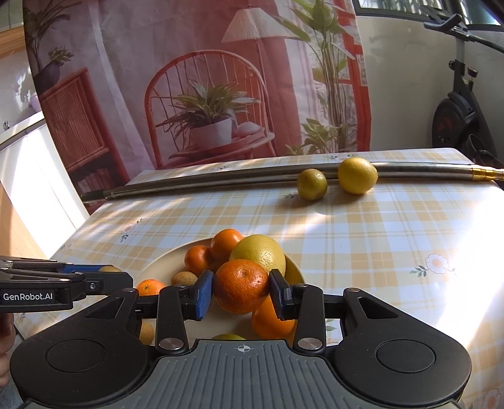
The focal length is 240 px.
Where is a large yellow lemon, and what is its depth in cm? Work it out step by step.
Location: (260, 249)
Edge pixels: (236, 244), (285, 260)
Span in pixels = √((285 − 236)² + (260 − 244)²) = 52 px
Actual span ≈ 4.7 cm
Distance = focal length × actual span / span in pixels = 240 × 4.7 / 52 = 21.7 cm
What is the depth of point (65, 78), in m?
0.473
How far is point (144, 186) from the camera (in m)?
0.505
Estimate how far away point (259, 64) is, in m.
0.657
